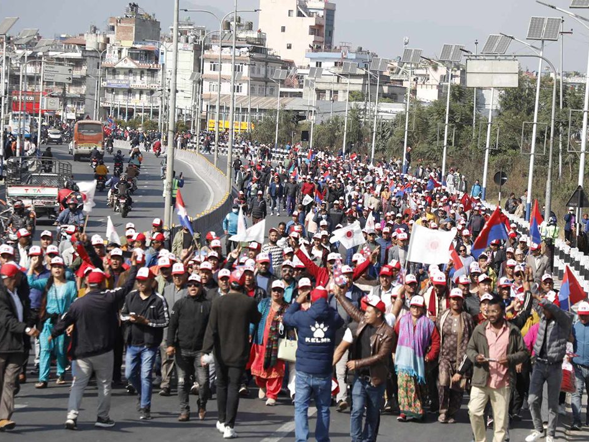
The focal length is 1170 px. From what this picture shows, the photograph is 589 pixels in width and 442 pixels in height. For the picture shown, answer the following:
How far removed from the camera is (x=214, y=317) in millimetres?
10603

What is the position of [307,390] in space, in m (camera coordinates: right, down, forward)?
(0.11, 1.42, 9.74)

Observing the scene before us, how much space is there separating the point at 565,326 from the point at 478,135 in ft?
209

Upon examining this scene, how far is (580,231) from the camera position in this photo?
3343 centimetres

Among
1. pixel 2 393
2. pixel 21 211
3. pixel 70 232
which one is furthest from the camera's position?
pixel 21 211

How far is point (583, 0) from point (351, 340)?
3000 cm

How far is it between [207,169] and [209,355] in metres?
55.5

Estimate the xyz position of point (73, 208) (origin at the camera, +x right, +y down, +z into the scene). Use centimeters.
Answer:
(-459, -26, 2421)

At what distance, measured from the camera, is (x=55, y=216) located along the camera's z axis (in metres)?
34.8

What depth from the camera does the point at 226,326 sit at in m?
10.6

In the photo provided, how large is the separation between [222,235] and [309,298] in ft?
73.7

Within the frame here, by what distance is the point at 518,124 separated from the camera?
73294 mm

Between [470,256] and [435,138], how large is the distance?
59.2 metres

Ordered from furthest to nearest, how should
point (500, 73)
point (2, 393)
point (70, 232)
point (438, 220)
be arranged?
point (500, 73), point (438, 220), point (70, 232), point (2, 393)

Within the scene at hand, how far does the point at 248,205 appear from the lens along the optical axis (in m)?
34.5

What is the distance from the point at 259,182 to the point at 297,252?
2877 cm

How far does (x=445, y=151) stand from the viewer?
59990mm

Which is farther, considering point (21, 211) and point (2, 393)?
point (21, 211)

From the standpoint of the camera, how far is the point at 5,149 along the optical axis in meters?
56.3

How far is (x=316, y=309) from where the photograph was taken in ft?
32.1

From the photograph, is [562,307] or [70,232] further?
[70,232]

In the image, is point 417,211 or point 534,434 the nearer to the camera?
point 534,434

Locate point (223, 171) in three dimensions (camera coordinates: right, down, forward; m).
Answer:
(-3.89, -2.69, 63.79)
